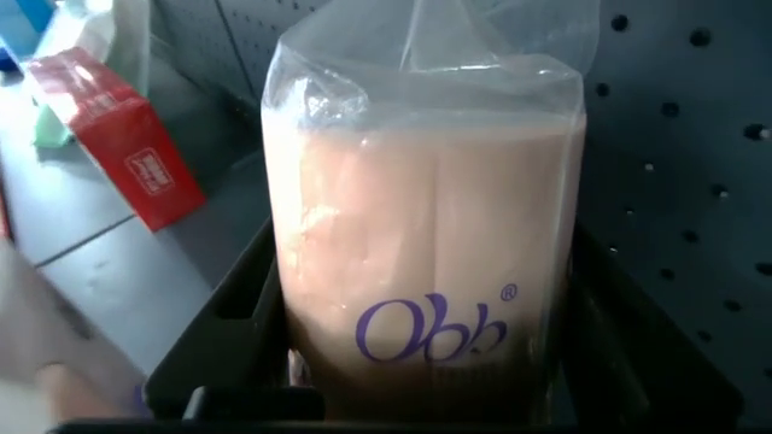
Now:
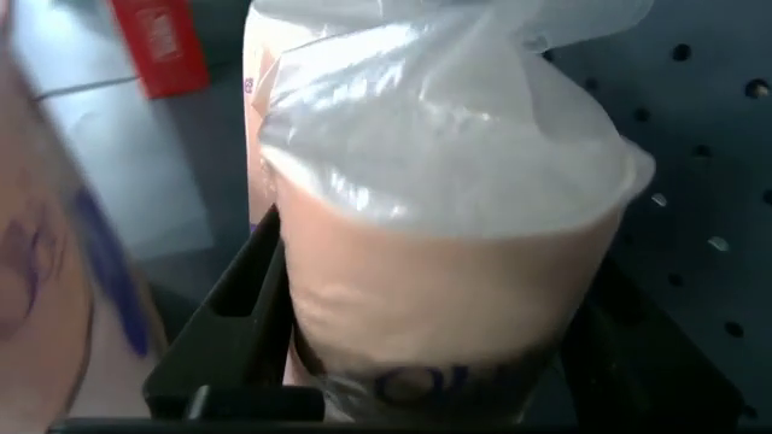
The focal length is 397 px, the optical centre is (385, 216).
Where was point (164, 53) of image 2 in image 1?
[158, 186]
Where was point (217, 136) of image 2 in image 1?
[227, 250]
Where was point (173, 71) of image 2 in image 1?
[169, 199]
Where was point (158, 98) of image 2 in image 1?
[160, 228]
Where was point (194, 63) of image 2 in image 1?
[187, 185]
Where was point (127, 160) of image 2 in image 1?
[148, 300]
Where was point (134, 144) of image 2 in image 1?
[151, 280]
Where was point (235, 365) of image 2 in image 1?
on the gripper
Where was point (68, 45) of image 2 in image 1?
[63, 199]
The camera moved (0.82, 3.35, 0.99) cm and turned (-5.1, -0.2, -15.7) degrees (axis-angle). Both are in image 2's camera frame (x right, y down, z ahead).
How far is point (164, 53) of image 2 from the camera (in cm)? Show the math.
Match in image 1: (158, 186)
Lens distortion: small
Without the rotation = (158, 186) rotated by (5.1, 0.2, 15.7) degrees = (178, 89)
Disparity in y = 89 - 53 = 36 px
Pixels from centre = 89 - 216 = -127 px
Depth = (focal length · move down - pixels from centre · move ahead) / disparity = (397 · 3.35 - (-127) · 0.99) / 36 = (1329.95 - (-125.73)) / 36 = 1455.68 / 36 = 40.4 cm
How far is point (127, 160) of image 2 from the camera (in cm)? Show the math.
Match in image 1: (148, 300)
Lens distortion: small
Without the rotation = (148, 300) rotated by (5.1, 0.2, 15.7) degrees = (143, 198)
Disparity in y = 198 - 160 = 38 px
Pixels from centre = 198 - 216 = -18 px
Depth = (focal length · move down - pixels from centre · move ahead) / disparity = (397 · 3.35 - (-18) · 0.99) / 38 = (1329.95 - (-17.82)) / 38 = 1347.77 / 38 = 35.5 cm
